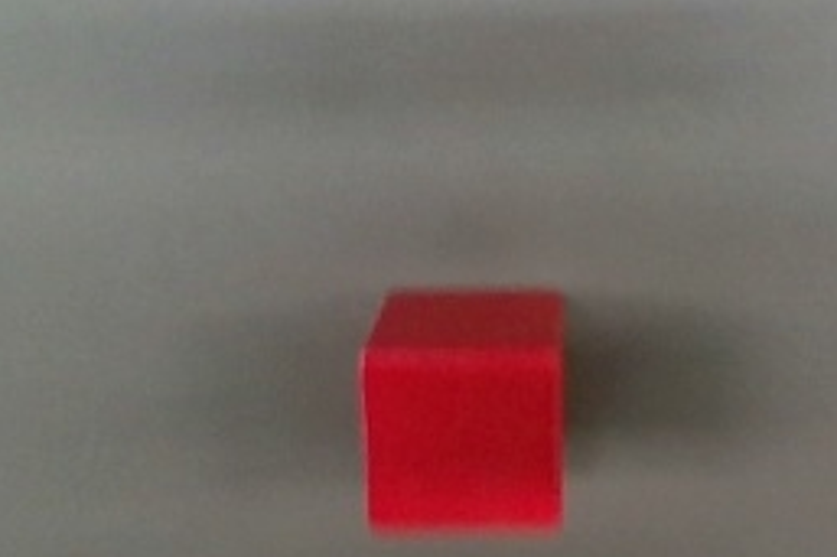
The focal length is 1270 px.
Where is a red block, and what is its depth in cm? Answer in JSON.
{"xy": [464, 359], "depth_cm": 30.8}
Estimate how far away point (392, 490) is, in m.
0.314
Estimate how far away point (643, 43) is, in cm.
33.4
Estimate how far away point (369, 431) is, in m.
0.309
